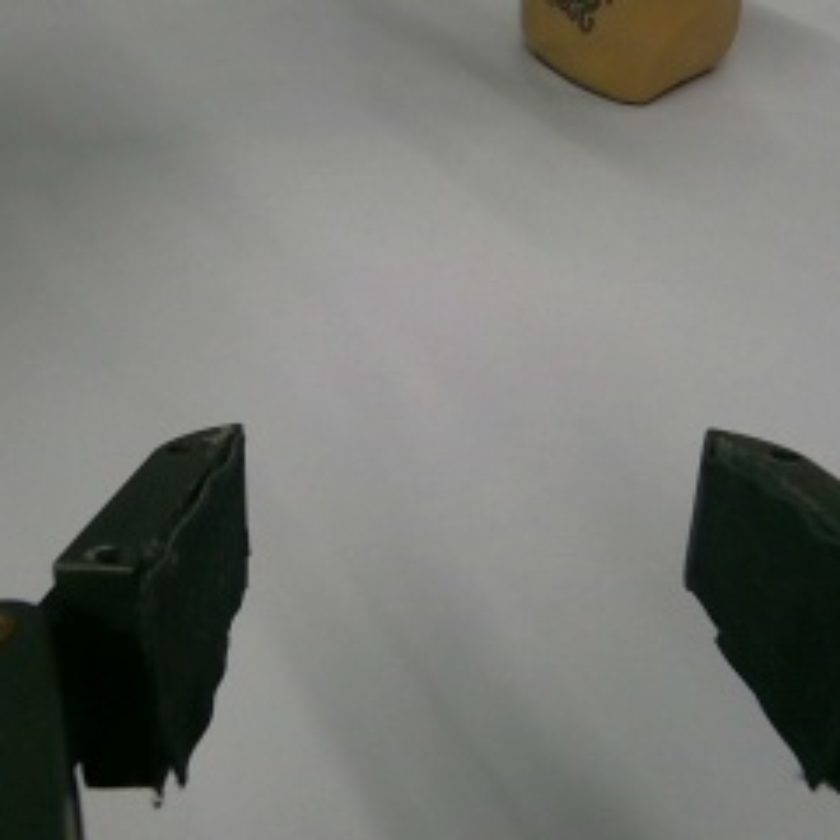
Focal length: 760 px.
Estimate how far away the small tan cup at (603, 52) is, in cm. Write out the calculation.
Physical size: about 7.2 cm
Edge pixels: (533, 52), (726, 52)
Apparent size = 726 - 533 = 193 px
Depth = focal length * physical size / apparent size = 760 * 7.2 / 193 = 28.4 cm
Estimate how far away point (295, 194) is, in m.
0.281
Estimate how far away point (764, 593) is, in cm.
8.3
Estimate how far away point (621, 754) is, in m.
0.159
